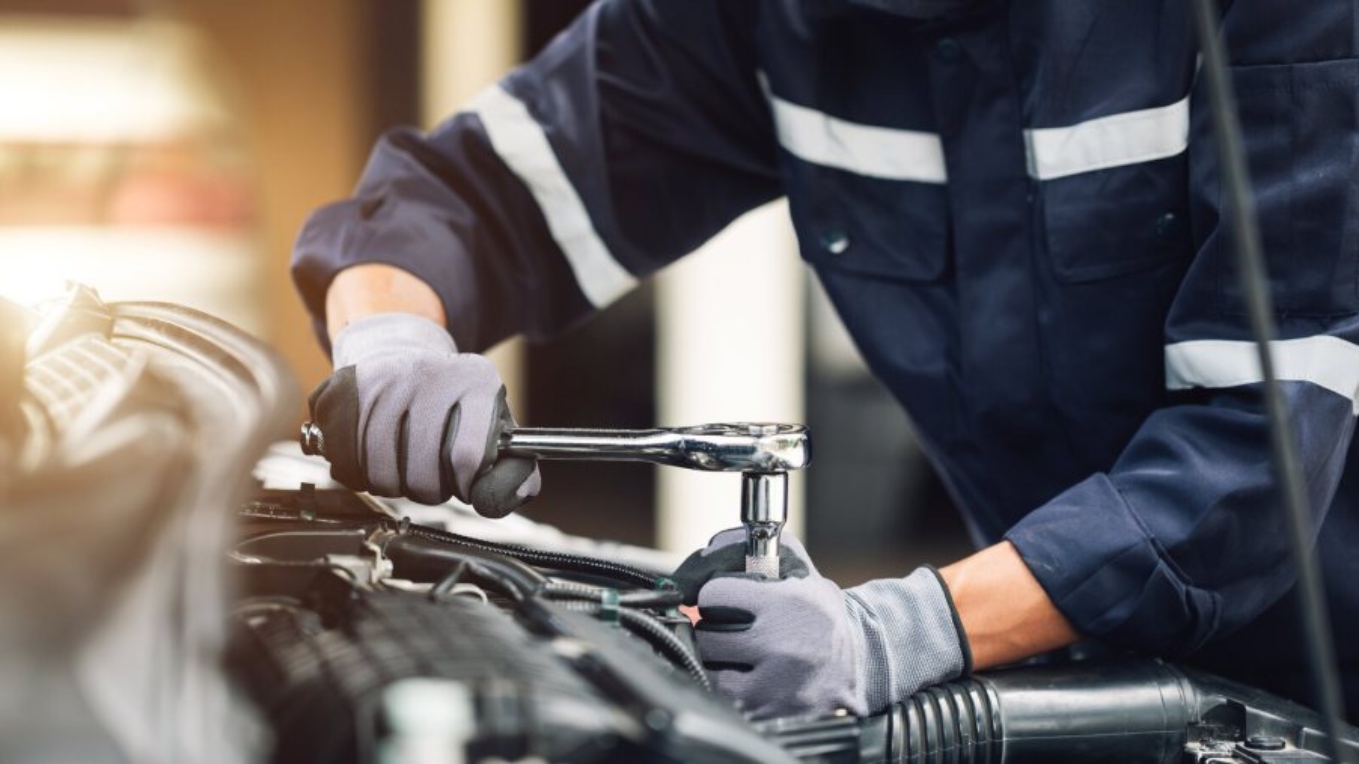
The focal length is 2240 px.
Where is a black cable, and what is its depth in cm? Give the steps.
Pixel: (546, 556)
Edges: (407, 529), (663, 580)
Size in the image = √((663 − 407)² + (580 − 529)²) = 261 px
Real size ≈ 13.6 cm
Distance = focal length × real size / size in the image = 2240 × 13.6 / 261 = 116.7 cm
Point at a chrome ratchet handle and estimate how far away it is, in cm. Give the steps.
Pixel: (680, 449)
Edges: (309, 422), (802, 467)
Size in the image = √((802 − 309)² + (467 − 422)²) = 495 px
Real size ≈ 24.4 cm
Distance = focal length × real size / size in the image = 2240 × 24.4 / 495 = 110.4 cm
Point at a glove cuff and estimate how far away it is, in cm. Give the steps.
Pixel: (906, 636)
Edges: (903, 698), (916, 568)
Size in the image = √((916 − 903)² + (698 − 568)²) = 131 px
Real size ≈ 6.8 cm
Distance = focal length × real size / size in the image = 2240 × 6.8 / 131 = 116.3 cm
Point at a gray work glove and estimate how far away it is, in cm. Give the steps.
Pixel: (818, 632)
Edges: (686, 602), (969, 659)
Size in the image = √((969 − 686)² + (659 − 602)²) = 289 px
Real size ≈ 14.4 cm
Distance = focal length × real size / size in the image = 2240 × 14.4 / 289 = 111.6 cm
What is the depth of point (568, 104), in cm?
161.6
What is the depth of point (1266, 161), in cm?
127.2
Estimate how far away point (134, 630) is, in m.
0.823
